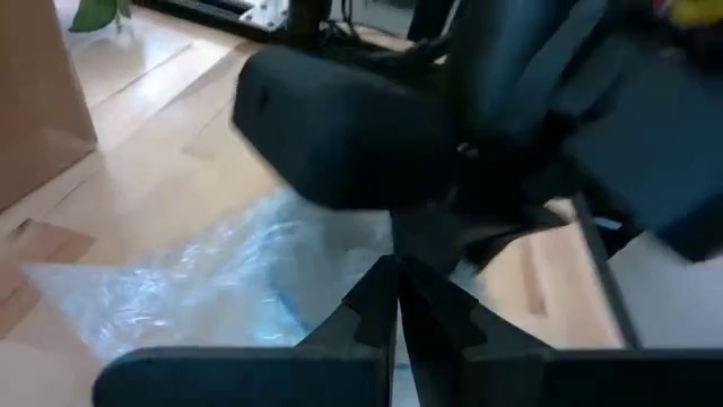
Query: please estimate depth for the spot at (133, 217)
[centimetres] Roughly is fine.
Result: About 25 cm.
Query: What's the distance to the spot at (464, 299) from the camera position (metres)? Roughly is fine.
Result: Estimated at 0.08 m.
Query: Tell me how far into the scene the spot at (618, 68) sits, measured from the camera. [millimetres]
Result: I'd estimate 102 mm.
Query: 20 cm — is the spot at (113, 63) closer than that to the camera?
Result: no
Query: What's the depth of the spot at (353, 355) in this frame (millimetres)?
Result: Estimated at 35 mm.
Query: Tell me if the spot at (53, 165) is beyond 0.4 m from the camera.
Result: no
